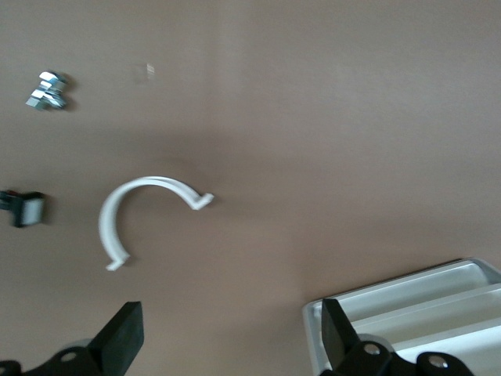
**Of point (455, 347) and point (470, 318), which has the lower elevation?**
Point (470, 318)

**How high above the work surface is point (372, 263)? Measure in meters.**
0.000m

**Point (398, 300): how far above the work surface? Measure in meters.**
0.032m

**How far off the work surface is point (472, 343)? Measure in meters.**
0.158m

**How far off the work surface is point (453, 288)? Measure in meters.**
0.046m

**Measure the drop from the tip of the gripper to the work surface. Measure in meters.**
0.297m

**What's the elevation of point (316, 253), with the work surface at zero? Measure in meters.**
0.000m

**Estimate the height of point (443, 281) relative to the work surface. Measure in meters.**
0.028m

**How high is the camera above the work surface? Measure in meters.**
0.439m

